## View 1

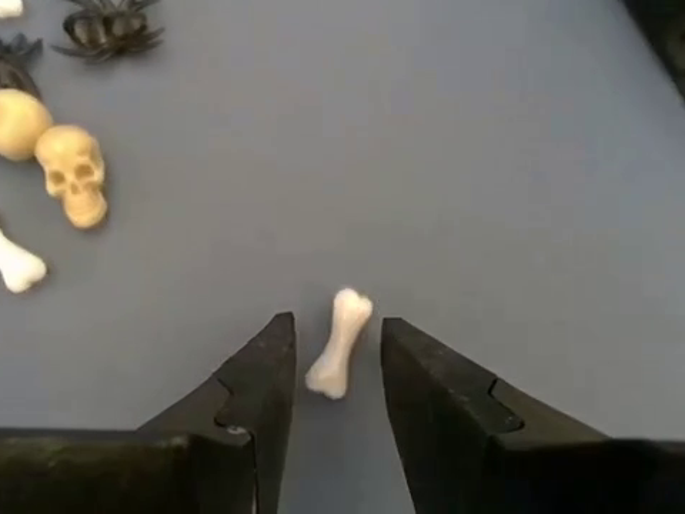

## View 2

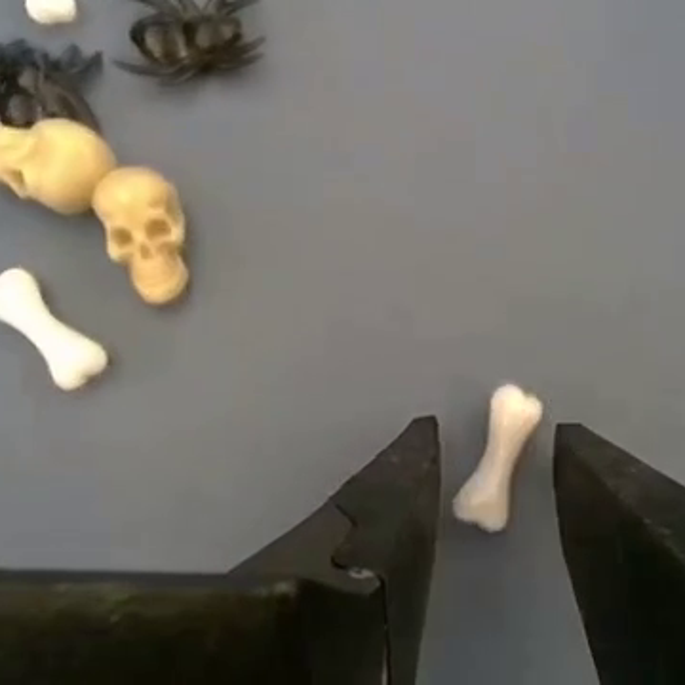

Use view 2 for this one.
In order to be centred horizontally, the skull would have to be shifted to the right.
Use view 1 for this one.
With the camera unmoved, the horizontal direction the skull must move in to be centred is right.
